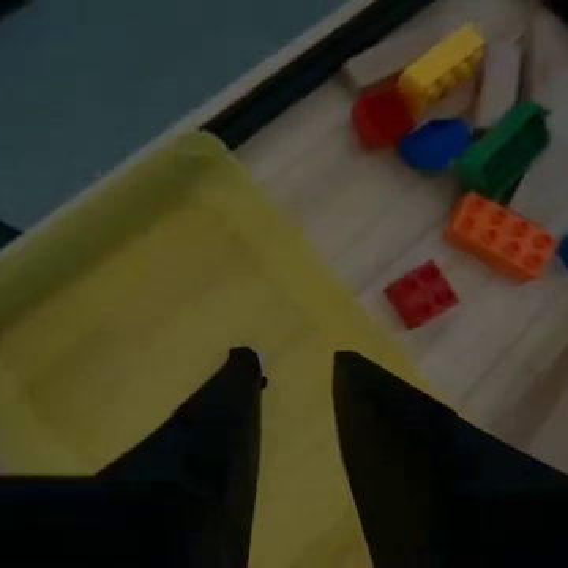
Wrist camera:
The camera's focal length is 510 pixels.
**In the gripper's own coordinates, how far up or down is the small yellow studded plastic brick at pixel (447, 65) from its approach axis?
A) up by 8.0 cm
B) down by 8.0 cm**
A)

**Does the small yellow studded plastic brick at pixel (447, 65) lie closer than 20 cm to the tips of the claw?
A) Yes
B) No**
B)

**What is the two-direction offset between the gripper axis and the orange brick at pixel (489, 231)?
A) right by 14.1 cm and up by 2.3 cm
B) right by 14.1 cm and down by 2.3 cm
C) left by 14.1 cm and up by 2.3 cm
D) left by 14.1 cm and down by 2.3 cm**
B)

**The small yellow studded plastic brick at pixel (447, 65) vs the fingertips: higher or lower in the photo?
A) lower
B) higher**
B)

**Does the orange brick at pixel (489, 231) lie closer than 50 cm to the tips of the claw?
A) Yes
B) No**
A)

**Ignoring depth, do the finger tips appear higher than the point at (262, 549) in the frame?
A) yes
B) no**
A)

